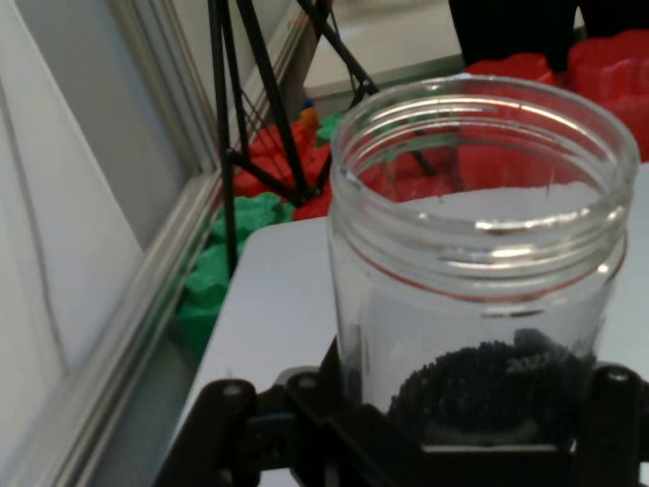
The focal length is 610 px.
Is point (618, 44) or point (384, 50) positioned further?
point (384, 50)

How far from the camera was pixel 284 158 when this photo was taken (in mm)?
1236

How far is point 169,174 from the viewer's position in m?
1.128

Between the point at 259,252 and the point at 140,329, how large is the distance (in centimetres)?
19.0

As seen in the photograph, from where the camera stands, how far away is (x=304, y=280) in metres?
0.785

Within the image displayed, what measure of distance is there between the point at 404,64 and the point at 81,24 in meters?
0.665

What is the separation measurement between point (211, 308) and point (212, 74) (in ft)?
1.836

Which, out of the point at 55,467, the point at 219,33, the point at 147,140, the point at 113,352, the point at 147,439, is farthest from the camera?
the point at 147,140

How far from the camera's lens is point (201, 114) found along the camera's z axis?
1157 mm

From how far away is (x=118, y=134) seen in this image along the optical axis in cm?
97.5

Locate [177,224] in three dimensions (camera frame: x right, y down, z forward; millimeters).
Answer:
(-246, -32, 1031)

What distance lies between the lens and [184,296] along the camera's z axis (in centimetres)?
96.4

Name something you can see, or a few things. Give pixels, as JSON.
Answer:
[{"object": "jar", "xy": [477, 264]}]

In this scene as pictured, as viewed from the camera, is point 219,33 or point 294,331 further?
point 219,33

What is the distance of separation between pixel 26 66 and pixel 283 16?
1.457 m

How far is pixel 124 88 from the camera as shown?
1.007m

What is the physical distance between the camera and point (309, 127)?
1.397 m

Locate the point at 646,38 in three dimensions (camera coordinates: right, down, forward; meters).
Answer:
(0.433, -0.277, 0.832)
